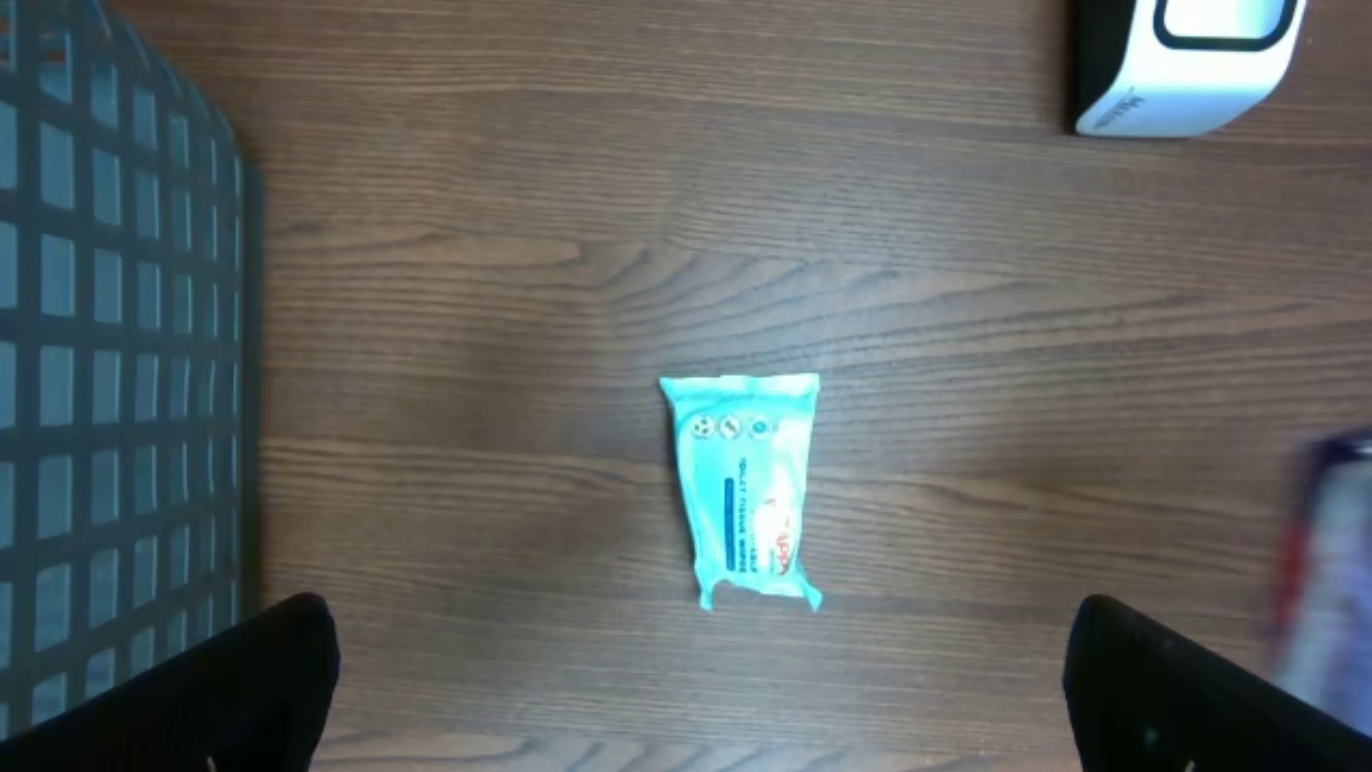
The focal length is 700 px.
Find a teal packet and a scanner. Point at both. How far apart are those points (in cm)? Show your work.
Teal packet: pixel (749, 492), depth ≈ 37.0 cm
Scanner: pixel (1190, 67), depth ≈ 35.3 cm
Gap in the image plane ≈ 31.5 cm
Depth gap = 37.0 - 35.3 = 1.7 cm
Total distance = √(gap in the image plane² + depth gap²) = √(31.5² + 1.7²) = 31.5 cm
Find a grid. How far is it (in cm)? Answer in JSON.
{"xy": [108, 365], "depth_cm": 25.2}
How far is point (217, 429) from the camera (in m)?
0.33
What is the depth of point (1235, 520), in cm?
41.6
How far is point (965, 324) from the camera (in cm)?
41.0
